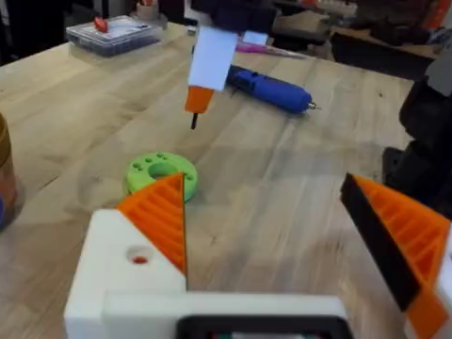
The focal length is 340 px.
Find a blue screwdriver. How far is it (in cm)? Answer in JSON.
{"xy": [277, 92], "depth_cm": 62.2}
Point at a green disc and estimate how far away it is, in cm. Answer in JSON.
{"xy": [152, 166], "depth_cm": 43.2}
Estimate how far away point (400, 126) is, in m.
0.628
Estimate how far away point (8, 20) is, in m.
2.772
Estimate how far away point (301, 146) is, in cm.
54.2
